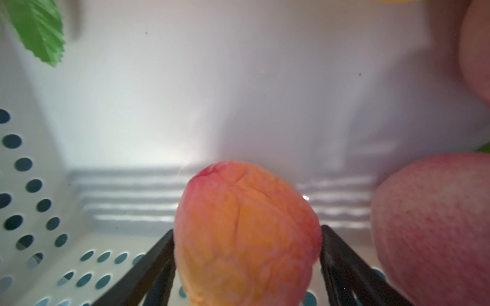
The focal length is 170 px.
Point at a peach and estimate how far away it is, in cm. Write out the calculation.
Location: (247, 231)
Opposite edges: (174, 233), (321, 233)
Size in the image = 321 - 174 = 147 px
Real size ≈ 6.6 cm
Distance = focal length * real size / size in the image = 170 * 6.6 / 147 = 7.6 cm
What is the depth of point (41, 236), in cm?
12.0
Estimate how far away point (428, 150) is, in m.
0.098
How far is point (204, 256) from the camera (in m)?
0.068
